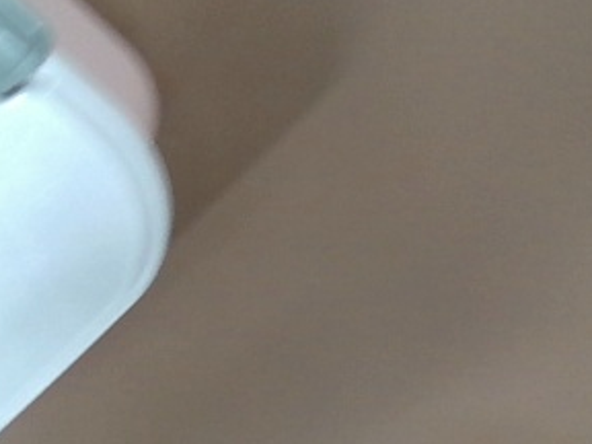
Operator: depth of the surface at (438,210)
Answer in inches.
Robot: The camera is 19.0 in from the surface at (438,210).
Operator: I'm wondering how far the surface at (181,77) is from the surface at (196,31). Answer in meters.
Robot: Around 0.026 m.
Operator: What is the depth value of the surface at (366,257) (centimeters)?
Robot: That's 49.9 cm.
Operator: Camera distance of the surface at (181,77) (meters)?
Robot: Maybe 0.451 m.
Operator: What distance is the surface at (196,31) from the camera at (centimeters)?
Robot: Somewhere near 44.0 cm.
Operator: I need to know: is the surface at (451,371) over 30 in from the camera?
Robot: Nope
